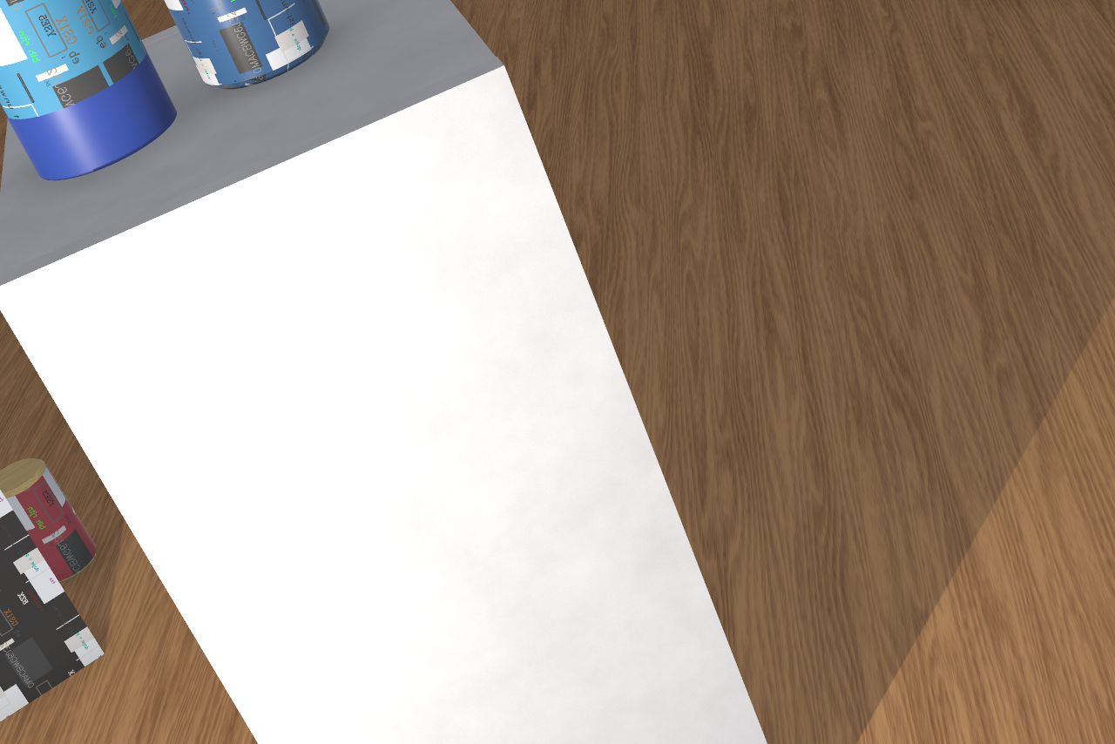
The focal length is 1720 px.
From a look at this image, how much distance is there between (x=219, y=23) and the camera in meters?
0.981

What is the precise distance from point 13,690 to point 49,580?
0.368ft

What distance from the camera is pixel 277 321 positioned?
919 millimetres

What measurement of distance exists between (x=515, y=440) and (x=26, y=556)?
2.539ft

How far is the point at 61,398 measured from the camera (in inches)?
35.73

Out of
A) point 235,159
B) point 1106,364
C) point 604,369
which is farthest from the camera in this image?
point 1106,364

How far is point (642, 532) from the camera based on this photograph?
103.7 cm

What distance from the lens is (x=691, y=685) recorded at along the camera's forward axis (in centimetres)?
109.7

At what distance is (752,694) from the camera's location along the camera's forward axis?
4.299ft

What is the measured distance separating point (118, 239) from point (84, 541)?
0.994 m

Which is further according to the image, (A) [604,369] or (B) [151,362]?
(A) [604,369]

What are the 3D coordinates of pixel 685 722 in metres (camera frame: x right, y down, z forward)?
(0.082, 0.226, 1.109)

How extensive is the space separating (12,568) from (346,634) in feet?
2.250

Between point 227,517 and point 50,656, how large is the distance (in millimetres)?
756

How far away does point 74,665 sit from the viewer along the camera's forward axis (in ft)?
5.405

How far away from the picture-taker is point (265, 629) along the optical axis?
39.37 inches

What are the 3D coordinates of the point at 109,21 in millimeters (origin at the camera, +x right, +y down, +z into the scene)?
(-249, -195, 957)

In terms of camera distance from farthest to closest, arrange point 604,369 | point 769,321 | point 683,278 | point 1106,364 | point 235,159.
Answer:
point 683,278, point 769,321, point 1106,364, point 604,369, point 235,159

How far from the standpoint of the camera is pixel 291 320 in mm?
921

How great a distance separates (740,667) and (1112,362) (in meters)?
0.446

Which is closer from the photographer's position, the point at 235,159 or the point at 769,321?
the point at 235,159

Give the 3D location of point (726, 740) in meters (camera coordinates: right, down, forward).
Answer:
(0.110, 0.241, 1.124)
